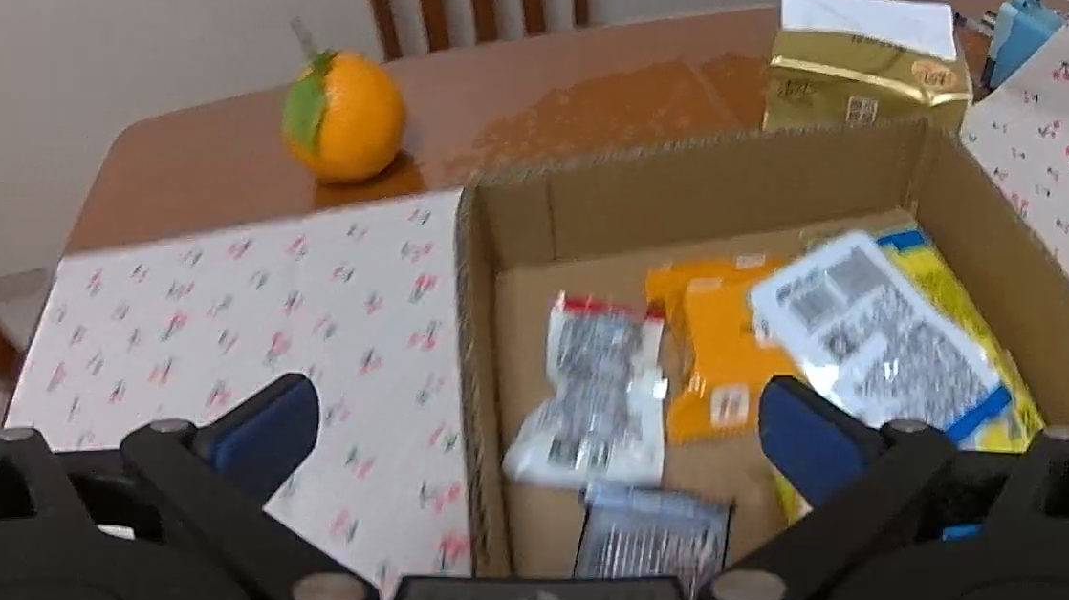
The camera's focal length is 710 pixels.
Q: What's the orange fruit's width?
A: About 7.7 cm
Q: Farther one, the cardboard box or the gold tissue pack at (867, 77)?
A: The gold tissue pack
Q: How far is the cardboard box at (997, 223) away from the grey-and-red pack at (596, 393)?
A: About 20.6 cm
Q: Range to the orange pack at (720, 347)?
A: About 28.1 cm
